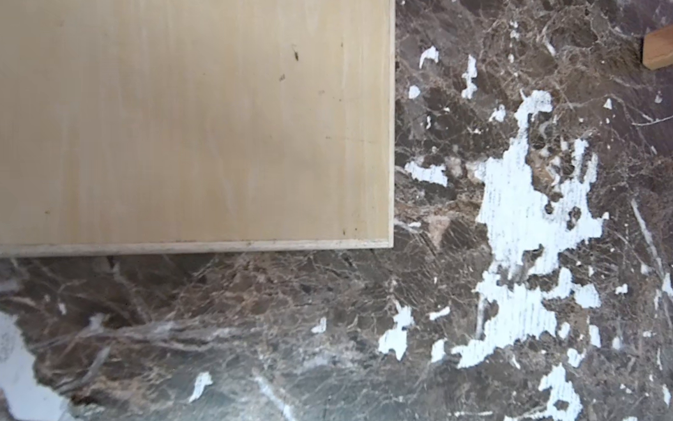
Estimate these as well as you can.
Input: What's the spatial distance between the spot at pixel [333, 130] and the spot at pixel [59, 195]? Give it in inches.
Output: 3.6 inches.
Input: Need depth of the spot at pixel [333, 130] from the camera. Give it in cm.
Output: 17.0 centimetres.
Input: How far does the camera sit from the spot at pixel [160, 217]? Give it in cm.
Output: 14.7 centimetres.
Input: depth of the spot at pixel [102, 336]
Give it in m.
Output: 0.146 metres.
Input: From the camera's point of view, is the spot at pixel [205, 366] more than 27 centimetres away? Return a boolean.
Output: False
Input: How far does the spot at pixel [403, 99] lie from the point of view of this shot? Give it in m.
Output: 0.191 metres.
